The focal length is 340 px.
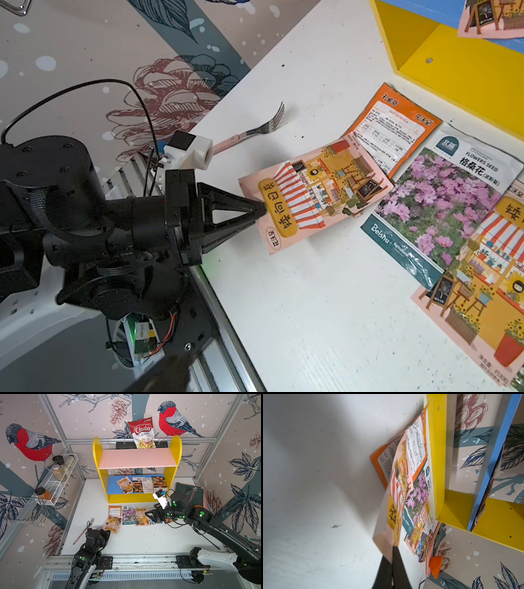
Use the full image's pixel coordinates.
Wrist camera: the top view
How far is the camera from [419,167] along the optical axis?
398 millimetres

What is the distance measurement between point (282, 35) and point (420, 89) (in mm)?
390

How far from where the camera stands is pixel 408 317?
13.75 inches

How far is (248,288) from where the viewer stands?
48.4cm

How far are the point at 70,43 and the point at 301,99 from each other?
1.195 feet

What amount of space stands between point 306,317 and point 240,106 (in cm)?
38.4

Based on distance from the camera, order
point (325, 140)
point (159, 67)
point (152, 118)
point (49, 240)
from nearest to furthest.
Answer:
1. point (49, 240)
2. point (325, 140)
3. point (159, 67)
4. point (152, 118)

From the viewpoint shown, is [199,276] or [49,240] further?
[199,276]

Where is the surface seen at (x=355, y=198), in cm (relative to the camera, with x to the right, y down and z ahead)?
(12.1, 0.2, 43.1)

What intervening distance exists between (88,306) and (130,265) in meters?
0.060

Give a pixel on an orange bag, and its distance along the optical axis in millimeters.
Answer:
(393,125), 447 millimeters

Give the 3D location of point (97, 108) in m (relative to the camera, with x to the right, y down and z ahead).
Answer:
(-0.275, -0.147, 0.692)

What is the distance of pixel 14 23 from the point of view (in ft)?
1.912

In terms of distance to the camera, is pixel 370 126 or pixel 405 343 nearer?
pixel 405 343

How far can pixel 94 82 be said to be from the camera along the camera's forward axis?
2.122 feet

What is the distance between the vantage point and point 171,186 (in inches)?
15.17

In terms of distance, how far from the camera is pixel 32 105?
2.136ft

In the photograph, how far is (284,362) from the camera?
0.414 m
